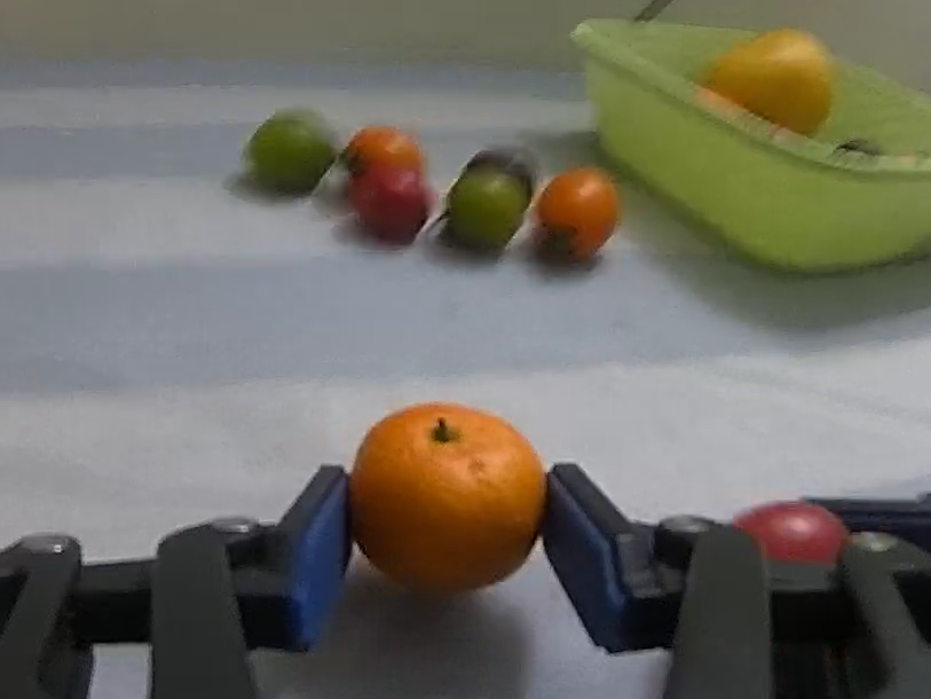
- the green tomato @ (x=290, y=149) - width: 0.032 m.
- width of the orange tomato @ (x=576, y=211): 0.030 m.
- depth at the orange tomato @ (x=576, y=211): 0.279 m.
